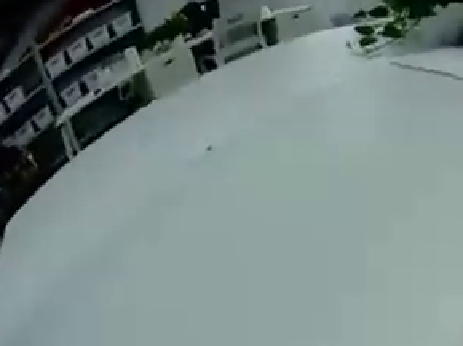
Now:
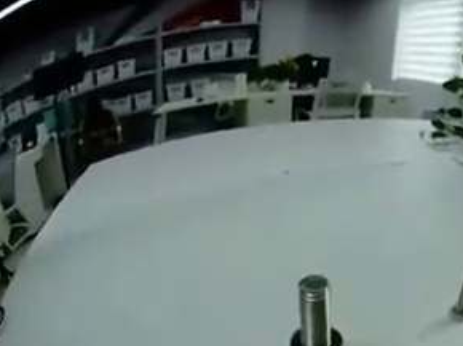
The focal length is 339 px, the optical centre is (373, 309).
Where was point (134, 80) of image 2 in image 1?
[27, 104]
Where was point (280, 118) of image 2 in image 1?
[186, 76]
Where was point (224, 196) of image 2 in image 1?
[148, 212]
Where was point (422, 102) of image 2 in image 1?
[328, 8]
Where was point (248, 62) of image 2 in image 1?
[133, 35]
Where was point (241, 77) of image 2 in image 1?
[131, 51]
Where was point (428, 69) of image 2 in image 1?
out of view
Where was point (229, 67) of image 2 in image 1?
[115, 47]
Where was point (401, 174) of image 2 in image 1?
[344, 101]
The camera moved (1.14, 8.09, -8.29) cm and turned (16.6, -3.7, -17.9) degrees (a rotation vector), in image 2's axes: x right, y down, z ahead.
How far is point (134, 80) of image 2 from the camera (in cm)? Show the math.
In image 1: (27, 104)
Lens distortion: too large to triangulate
Estimated depth ≈ 307.5 cm
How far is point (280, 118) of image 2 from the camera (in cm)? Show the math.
In image 1: (186, 76)
Lens distortion: too large to triangulate
Estimated depth ≈ 249.3 cm
